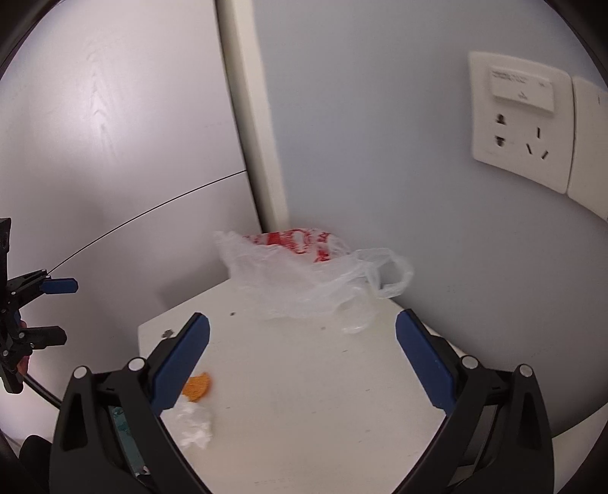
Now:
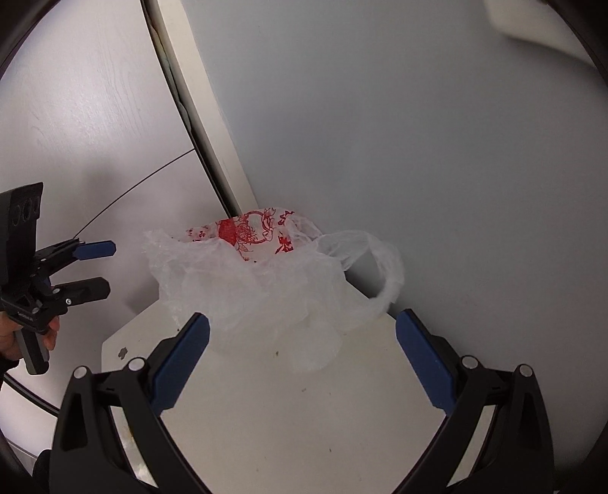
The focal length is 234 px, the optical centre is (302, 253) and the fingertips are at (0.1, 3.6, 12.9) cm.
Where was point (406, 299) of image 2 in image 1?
[412, 295]
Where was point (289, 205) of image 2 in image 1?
[324, 227]
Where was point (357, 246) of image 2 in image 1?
[379, 258]
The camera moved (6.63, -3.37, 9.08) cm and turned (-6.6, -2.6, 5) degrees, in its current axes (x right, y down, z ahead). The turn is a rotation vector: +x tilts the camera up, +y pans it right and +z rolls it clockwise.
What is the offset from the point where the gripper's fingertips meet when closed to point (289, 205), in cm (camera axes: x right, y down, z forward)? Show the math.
In image 1: (324, 227)
Lens distortion: small
With the camera's turn undone = (324, 227) rotated by (6.6, 2.6, -5) degrees = (332, 197)
Parallax in x = 332 − 289 = 43 px
Pixels from centre = 332 − 302 = 30 px
Depth = (focal length × move right − pixels from centre × move ahead) ÷ parallax = (234 × 6.63 − 30 × 9.08) ÷ 43 = (1551.42 − 272.4) ÷ 43 = 1279.02 ÷ 43 = 29.7 cm
Right of the camera = (x − centre x) × depth ÷ focal length = (289 − 302) × 29.7 ÷ 234 = -1.6 cm
Down from the camera = (y − centre y) × depth ÷ focal length = (205 − 253) × 29.7 ÷ 234 = -6.1 cm
From the fingertips = (right, down, depth) − fingertips = (-1.6, -6.1, 29.7) − (0.1, 3.6, 12.9) = (-1.7, -9.7, 16.8) cm
Between the fingers? no
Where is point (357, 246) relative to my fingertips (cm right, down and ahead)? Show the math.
In image 1: (379, 258)
Lens distortion: too large to triangulate
Estimated depth ≈ 21.1 cm
Right of the camera = (x − centre x) × depth ÷ focal length = (357 − 302) × 21.1 ÷ 234 = 5.0 cm
Down from the camera = (y − centre y) × depth ÷ focal length = (246 − 253) × 21.1 ÷ 234 = -0.6 cm
From the fingertips = (right, down, depth) − fingertips = (5.0, -0.6, 21.1) − (0.1, 3.6, 12.9) = (4.9, -4.2, 8.2) cm
Between the fingers? no
